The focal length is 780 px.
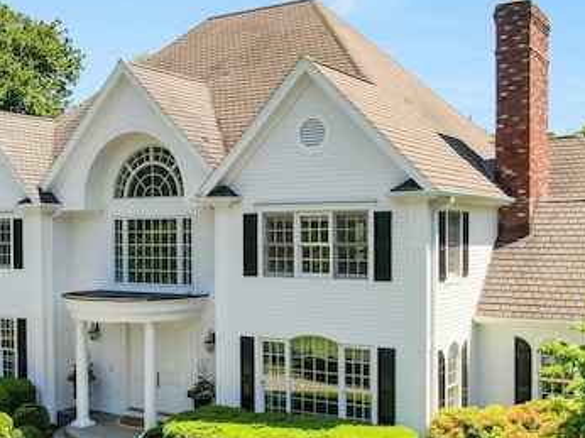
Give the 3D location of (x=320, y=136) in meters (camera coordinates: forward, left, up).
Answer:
(17.04, -0.59, 1.80)

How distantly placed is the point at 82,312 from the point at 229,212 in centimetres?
483

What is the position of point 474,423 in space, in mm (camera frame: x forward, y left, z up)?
(15556, -3609, -4080)

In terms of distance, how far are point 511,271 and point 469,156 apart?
3.18 metres

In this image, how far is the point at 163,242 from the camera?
20.8 meters

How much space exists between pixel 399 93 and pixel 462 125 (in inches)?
178

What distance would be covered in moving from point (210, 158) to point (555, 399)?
9588 mm

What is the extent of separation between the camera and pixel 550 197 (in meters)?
21.8

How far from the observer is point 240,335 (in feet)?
58.7

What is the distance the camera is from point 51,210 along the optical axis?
21210mm

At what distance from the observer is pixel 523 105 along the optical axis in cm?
1925

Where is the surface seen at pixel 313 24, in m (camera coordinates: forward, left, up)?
(22.68, -0.59, 5.59)

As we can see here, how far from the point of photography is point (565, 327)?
17.3 m

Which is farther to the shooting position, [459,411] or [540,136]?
[540,136]

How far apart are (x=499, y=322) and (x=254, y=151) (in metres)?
6.89

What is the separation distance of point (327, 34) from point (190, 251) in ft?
23.7

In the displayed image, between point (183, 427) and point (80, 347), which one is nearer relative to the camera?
point (183, 427)

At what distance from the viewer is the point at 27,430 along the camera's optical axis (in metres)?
19.1

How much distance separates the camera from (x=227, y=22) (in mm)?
24971

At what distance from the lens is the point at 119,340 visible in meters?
21.5

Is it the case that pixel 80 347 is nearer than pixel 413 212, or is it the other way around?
pixel 413 212
